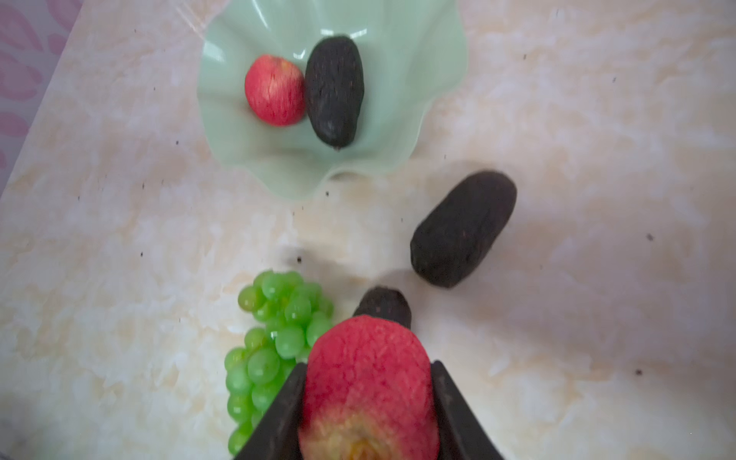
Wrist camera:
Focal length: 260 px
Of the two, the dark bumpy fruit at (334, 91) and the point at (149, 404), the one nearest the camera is the dark bumpy fruit at (334, 91).
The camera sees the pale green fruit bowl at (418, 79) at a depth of 221 mm.
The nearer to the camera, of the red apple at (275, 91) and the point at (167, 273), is the red apple at (275, 91).
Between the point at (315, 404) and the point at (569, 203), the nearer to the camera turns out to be the point at (315, 404).
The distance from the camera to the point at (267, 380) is 157 mm.
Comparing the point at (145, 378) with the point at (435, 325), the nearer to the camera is the point at (435, 325).
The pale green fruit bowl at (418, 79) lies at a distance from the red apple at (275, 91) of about 123 mm.
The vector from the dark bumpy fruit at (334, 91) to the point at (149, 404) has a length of 316 mm.
